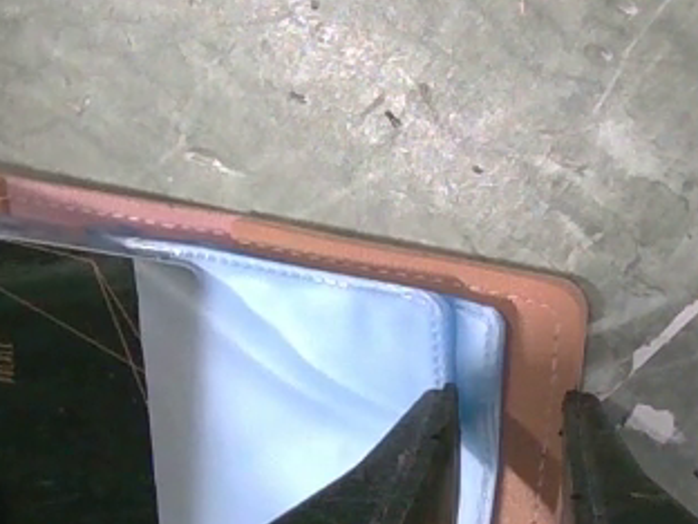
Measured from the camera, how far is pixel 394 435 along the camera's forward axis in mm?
122

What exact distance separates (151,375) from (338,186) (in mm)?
49

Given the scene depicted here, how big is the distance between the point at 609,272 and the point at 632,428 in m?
0.025

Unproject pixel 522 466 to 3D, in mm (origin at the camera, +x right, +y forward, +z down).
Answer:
(28, 155, 33)

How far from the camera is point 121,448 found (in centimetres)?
18.2

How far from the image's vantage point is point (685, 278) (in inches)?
5.24

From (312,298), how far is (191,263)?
21 mm

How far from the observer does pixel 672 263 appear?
0.437 ft

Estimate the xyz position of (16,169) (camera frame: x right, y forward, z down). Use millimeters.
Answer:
(-55, 181, -16)

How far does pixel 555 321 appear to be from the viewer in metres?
0.143

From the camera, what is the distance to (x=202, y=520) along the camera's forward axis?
18.3 cm

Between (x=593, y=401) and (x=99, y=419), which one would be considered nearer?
(x=593, y=401)

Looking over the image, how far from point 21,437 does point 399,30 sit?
0.103 metres

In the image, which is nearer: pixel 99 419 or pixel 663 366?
pixel 663 366

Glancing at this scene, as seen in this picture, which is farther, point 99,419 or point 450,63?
point 99,419

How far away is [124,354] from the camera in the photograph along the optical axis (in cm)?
17.6

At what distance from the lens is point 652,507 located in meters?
0.091

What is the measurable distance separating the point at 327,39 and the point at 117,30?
3.6 cm

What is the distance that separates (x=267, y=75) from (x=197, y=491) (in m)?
0.076

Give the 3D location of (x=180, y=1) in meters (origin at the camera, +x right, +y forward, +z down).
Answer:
(-0.024, 0.155, -0.039)

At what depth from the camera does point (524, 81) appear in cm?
13.5
